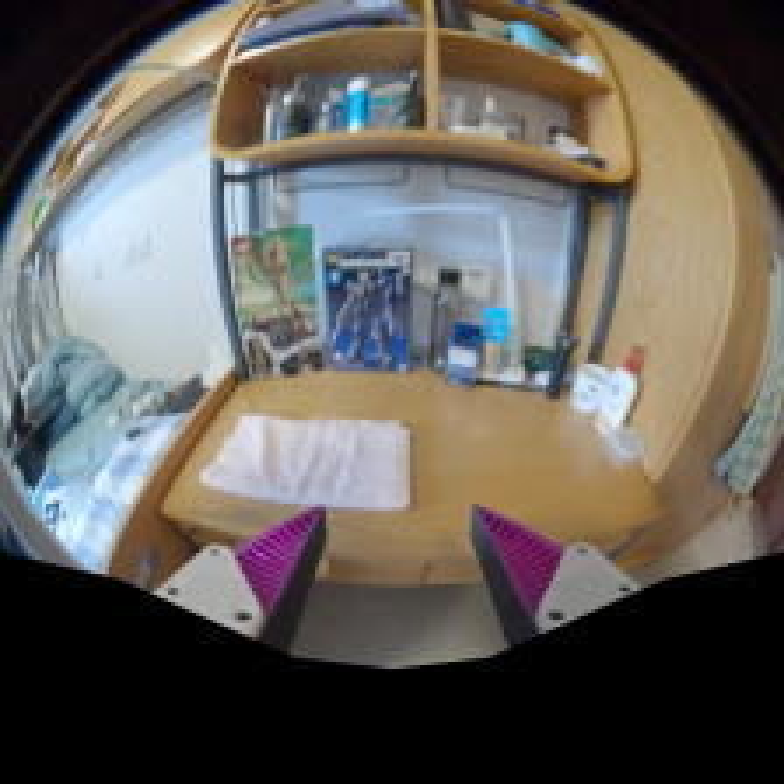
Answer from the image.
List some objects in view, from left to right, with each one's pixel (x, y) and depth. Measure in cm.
1. white towel: [274, 460]; 49.4 cm
2. blue robot model box: [369, 288]; 63.9 cm
3. clear glass bottle: [446, 306]; 67.5 cm
4. small blue box: [498, 323]; 65.5 cm
5. white cup: [589, 383]; 58.7 cm
6. white bottle: [621, 390]; 50.1 cm
7. clear plastic bowl: [624, 442]; 47.7 cm

